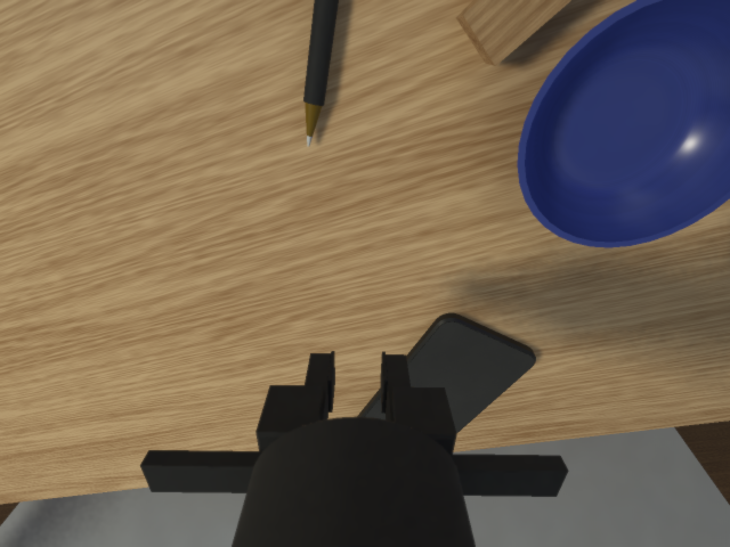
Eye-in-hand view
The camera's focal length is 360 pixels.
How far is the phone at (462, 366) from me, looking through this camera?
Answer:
Approximately 25.0 cm.
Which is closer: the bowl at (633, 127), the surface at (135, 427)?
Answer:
It's the bowl at (633, 127).
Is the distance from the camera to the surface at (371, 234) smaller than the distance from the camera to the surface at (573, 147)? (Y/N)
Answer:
N.
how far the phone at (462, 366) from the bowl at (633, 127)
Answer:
About 16.5 cm apart.
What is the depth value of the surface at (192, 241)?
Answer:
About 22.1 cm.
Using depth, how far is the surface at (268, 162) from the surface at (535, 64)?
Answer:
Looks like 13.3 cm.
